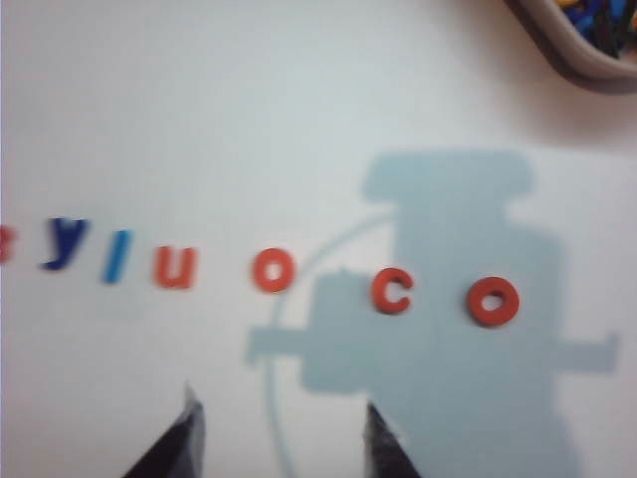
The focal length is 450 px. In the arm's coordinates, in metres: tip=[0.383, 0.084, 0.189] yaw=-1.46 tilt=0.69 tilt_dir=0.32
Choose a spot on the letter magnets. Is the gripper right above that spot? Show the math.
Letter magnets: pixel (275, 269)
Where the gripper would land: (356, 339)
Gap right in the picture ≈ -0.048 m
Gap up in the picture ≈ 0.038 m
Picture right, in the arm's axes = (cos(yaw), sin(yaw)) = (cos(-1.46), sin(-1.46)) = (0.111, -0.994)
Picture up, in the arm's axes = (-sin(yaw), cos(yaw)) = (0.994, 0.111)
Move = gap right · picture right + gap up · picture up = -0.048 · (0.111, -0.994) + 0.038 · (0.994, 0.111) = (0.032, 0.052) m
Target = tip + move = (0.383, 0.084) + (0.032, 0.052) = (0.415, 0.136) m
Length of the move = √(0.032² + 0.052²) = 0.061 m
Lined up (within 0.02 m)? 0.061 ≥ 0.02, so no
